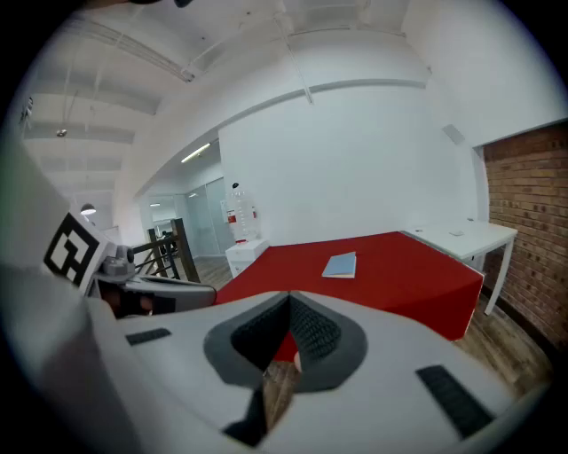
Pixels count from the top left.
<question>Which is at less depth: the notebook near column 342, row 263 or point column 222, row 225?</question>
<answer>Between the notebook near column 342, row 263 and point column 222, row 225, the lens is nearest to the notebook near column 342, row 263.</answer>
